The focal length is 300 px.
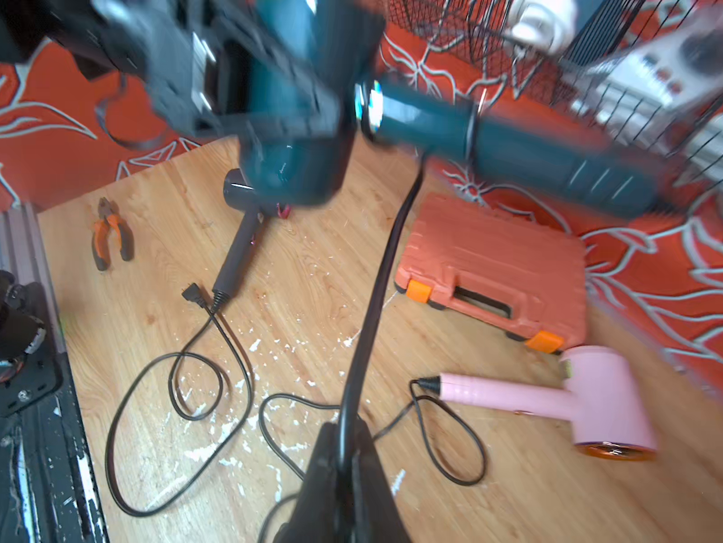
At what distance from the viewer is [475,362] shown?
1.509ft

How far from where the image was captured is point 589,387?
39.3 centimetres

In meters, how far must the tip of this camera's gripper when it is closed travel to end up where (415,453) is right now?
0.349

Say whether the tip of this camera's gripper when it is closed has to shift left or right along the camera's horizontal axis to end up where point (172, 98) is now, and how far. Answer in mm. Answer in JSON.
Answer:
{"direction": "left", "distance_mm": 94}

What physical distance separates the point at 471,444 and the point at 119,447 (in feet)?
1.483

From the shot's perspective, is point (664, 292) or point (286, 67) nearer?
point (286, 67)

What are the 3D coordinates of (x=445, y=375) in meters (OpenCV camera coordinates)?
(0.112, 0.130, 0.421)

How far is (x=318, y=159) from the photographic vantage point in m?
0.174

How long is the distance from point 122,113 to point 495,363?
81.6 cm

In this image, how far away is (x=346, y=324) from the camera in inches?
18.84

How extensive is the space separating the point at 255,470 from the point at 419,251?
1.181 ft

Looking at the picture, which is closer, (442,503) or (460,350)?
(442,503)

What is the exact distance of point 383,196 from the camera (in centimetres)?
62.9

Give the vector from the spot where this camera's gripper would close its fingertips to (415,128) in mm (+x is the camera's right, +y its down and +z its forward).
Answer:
(35, -123, 74)

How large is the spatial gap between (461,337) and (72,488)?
0.539 meters

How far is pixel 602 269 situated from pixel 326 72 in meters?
0.558

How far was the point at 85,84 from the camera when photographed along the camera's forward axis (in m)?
0.523

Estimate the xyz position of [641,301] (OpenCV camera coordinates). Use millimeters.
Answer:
(434, 43, 499)

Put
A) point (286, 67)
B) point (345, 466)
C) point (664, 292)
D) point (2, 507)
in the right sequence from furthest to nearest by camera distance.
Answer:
point (664, 292) → point (2, 507) → point (286, 67) → point (345, 466)

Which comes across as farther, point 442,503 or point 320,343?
point 320,343

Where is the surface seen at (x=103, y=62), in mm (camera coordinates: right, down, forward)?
(-176, -133, 194)

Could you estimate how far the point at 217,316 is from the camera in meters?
0.473

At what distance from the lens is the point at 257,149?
0.172 m

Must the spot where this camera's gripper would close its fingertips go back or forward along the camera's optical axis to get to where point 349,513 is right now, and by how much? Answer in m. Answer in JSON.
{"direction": "back", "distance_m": 0.022}

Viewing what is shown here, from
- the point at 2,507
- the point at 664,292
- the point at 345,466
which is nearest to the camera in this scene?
the point at 345,466

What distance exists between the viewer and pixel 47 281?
0.488 m

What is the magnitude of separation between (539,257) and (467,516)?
0.350 metres
